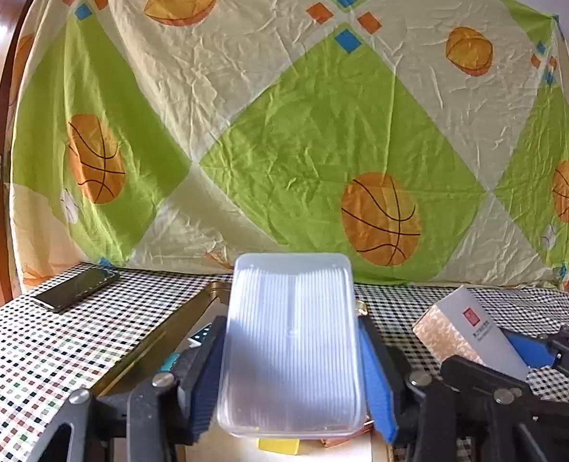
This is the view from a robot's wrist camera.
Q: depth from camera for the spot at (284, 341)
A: ~10.2 centimeters
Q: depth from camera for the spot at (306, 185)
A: ~45.9 centimeters
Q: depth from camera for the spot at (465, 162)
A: ~46.3 centimeters
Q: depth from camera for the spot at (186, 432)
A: ~5.9 centimeters
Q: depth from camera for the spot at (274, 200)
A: ~46.7 centimeters
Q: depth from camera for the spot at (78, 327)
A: ~28.1 centimeters
